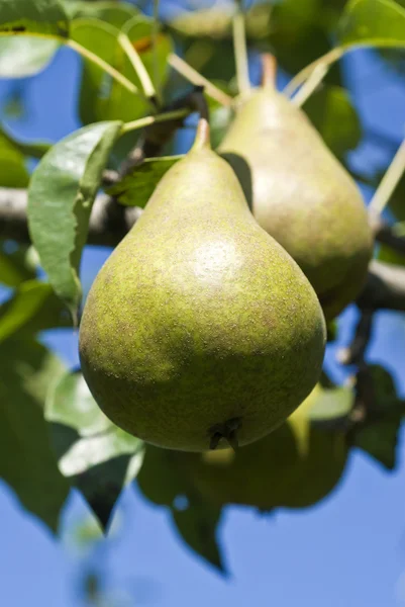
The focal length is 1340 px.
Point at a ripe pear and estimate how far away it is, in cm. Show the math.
Location: (201, 318)
Endpoints: (201, 120), (201, 448)
Span in the image = 448 - 120 = 328 px
Real span ≈ 9.0 cm
Depth = focal length * real span / span in the image = 1340 * 9.0 / 328 = 36.8 cm
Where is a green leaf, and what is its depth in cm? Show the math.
Location: (67, 202)
Endpoints: (57, 293), (83, 127)
Span in the image = sqrt((83 - 57)^2 + (293 - 127)^2) = 168 px
Real span ≈ 5.3 cm
Depth = focal length * real span / span in the image = 1340 * 5.3 / 168 = 42.3 cm
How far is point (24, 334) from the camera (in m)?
0.598
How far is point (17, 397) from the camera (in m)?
0.598
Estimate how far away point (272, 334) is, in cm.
36.3
